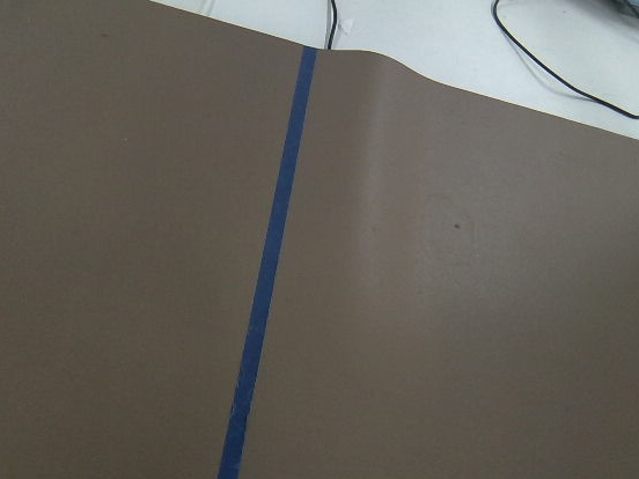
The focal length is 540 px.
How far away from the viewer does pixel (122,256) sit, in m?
Approx. 0.304 m.
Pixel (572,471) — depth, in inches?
Approx. 12.3 in.
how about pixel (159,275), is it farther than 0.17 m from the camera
Yes.
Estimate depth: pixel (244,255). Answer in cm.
Approx. 32.0 cm.
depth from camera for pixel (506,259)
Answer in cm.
Approx. 36.0 cm.
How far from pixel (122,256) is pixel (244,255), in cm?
Approx. 6.8 cm.
